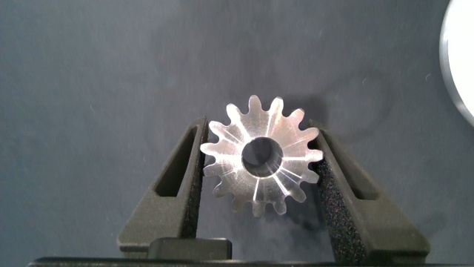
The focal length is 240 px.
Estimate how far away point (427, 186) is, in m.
0.152
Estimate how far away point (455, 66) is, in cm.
14.2
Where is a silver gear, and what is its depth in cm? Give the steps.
Location: (261, 185)
Edge pixels: (256, 97), (266, 202)
Span in pixels = √((266 − 256)² + (202 − 97)²) = 105 px
Actual span ≈ 4.3 cm
Distance from the camera = focal length × actual span / span in pixels = 240 × 4.3 / 105 = 9.8 cm
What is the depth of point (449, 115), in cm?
14.7
